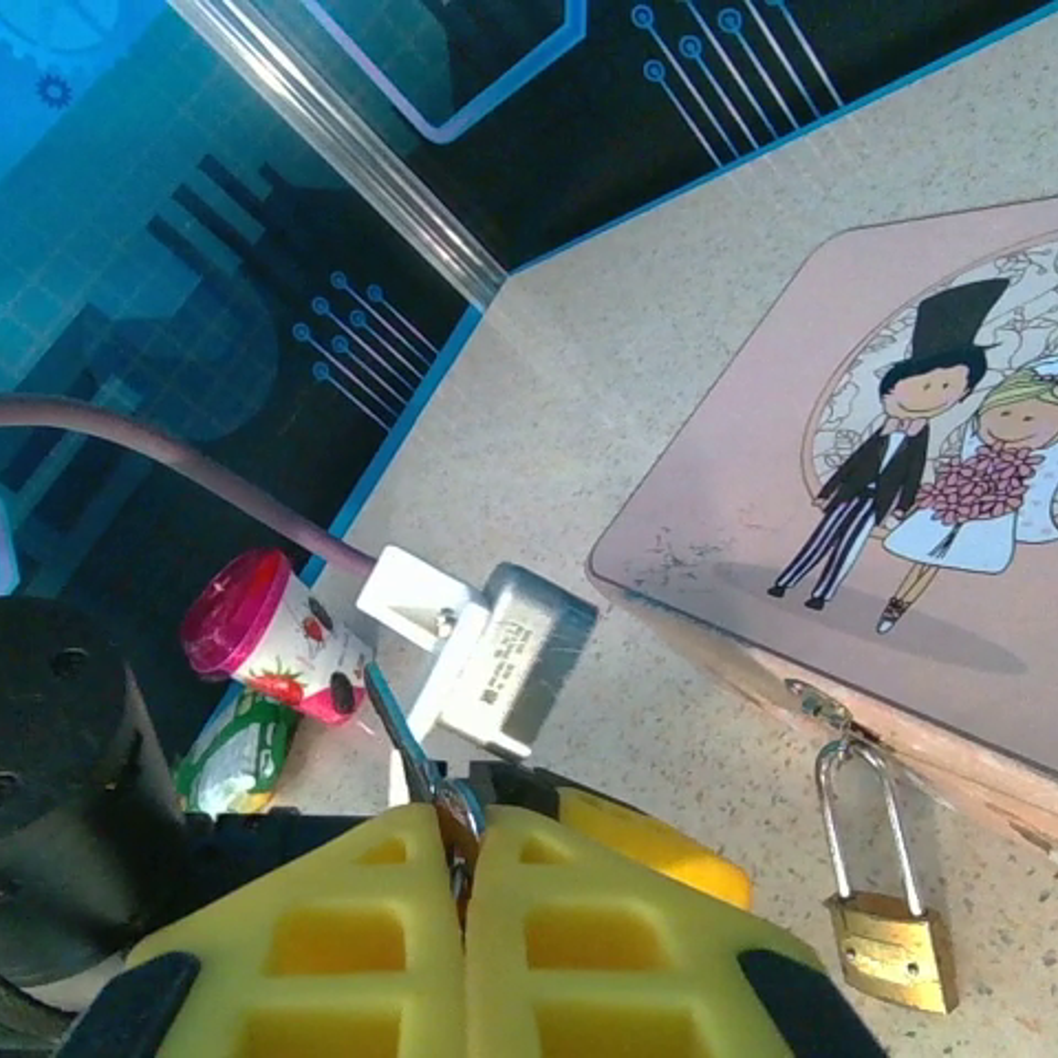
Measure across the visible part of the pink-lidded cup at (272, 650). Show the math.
Real size ≈ 12.7 cm
Opposite edges: (212, 582), (337, 724)
Size in the image = √((337 − 212)² + (724 − 582)²) = 189 px
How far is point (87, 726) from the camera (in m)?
0.15
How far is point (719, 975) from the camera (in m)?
0.06
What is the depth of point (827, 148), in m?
0.58
